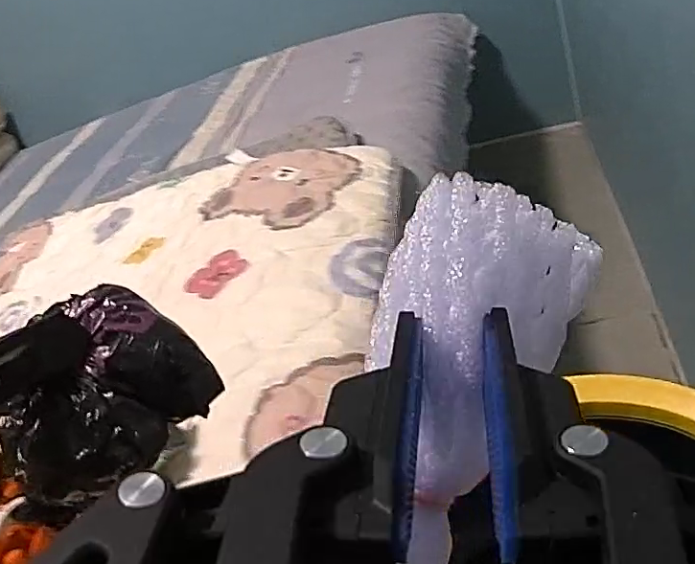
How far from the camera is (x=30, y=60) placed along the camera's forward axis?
6.283ft

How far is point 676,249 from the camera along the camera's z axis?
811mm

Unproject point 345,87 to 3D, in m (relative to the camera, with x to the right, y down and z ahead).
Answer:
(-0.010, -0.405, 1.192)

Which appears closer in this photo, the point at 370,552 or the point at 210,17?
the point at 370,552

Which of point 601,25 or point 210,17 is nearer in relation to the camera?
point 601,25

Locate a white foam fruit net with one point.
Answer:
[477,247]

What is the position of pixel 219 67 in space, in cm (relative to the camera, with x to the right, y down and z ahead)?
(-44.1, -68.5, 182.1)

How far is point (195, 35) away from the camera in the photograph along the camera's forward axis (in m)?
1.764

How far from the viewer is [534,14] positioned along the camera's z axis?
5.036 feet

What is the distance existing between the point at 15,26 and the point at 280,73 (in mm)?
1217

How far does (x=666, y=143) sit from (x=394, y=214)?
1.321 ft

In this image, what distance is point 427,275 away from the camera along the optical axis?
131mm

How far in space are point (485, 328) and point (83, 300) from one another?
0.507 feet

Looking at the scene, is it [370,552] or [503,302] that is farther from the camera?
[503,302]

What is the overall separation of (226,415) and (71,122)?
1.961 m

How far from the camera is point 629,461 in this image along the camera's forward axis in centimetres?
7.6

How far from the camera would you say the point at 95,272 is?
817mm

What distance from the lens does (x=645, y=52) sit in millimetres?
708
